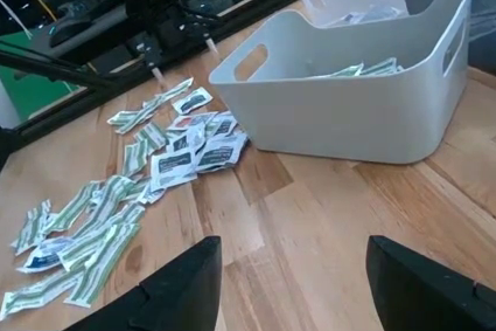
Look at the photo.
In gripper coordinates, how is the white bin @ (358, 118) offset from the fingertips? The gripper-frame move from the fingertips to the white bin @ (358, 118) is 54 mm right, 9 mm up and 157 mm forward.
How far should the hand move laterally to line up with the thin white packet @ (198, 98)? The lateral shift required before the jaws line up with the thin white packet @ (198, 98) is 100 mm left.
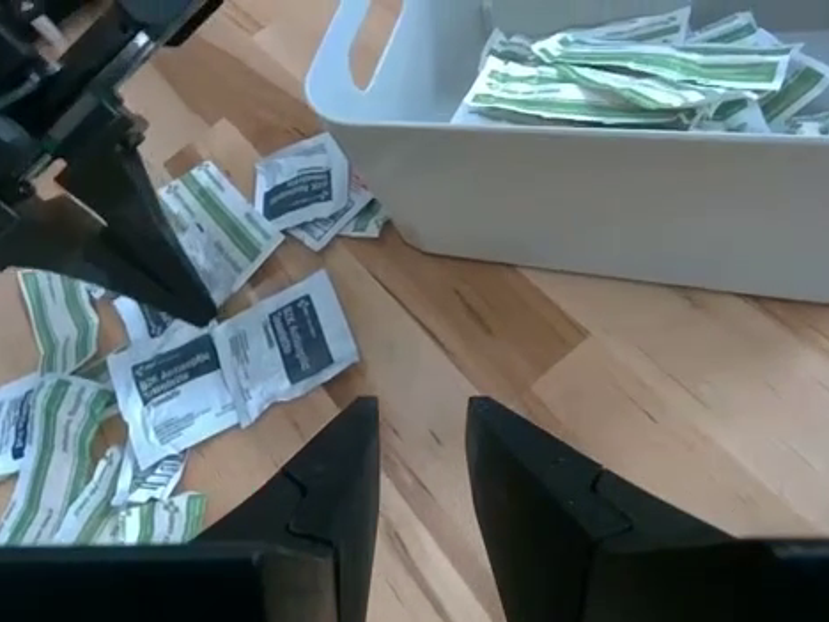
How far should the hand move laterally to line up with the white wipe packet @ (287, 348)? The lateral shift required before the jaws line up with the white wipe packet @ (287, 348) is 47 mm left.
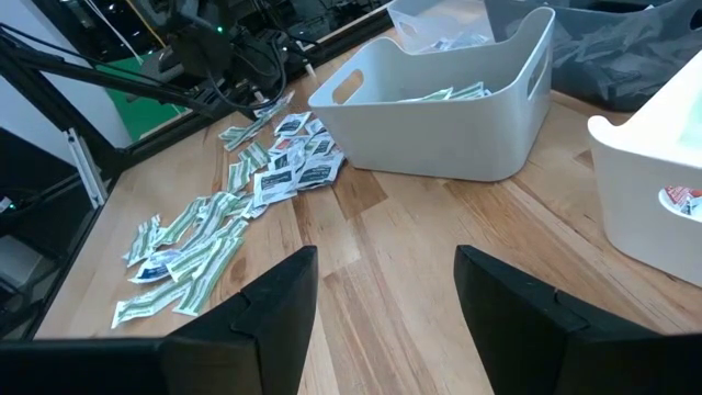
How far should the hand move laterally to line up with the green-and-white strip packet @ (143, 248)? The lateral shift required before the jaws line up with the green-and-white strip packet @ (143, 248) is 269 mm left.
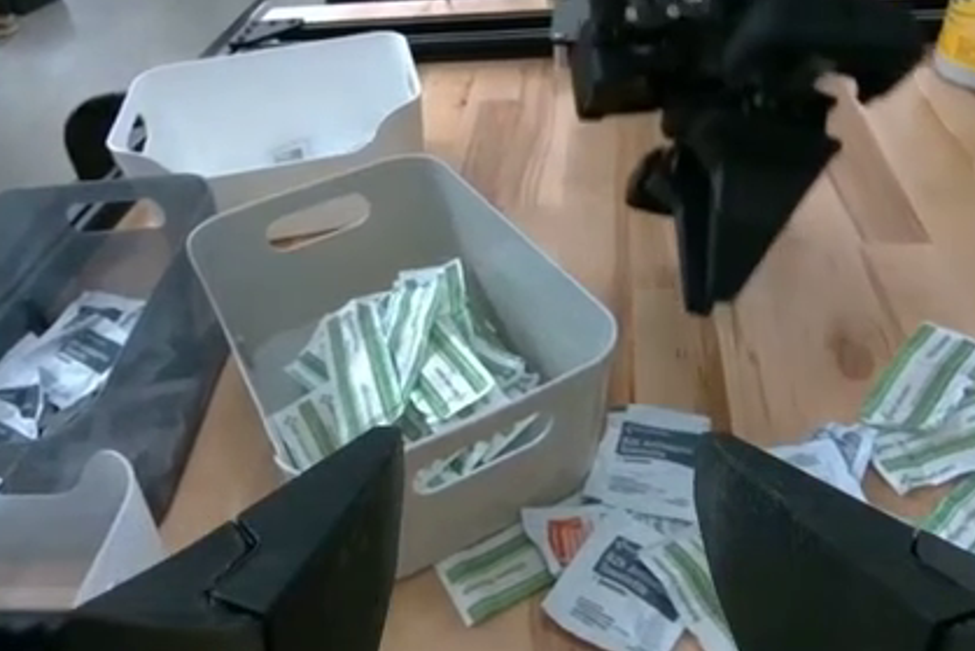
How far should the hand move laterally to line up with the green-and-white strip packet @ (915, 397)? The lateral shift required before the jaws line up with the green-and-white strip packet @ (915, 397) is 186 mm right.
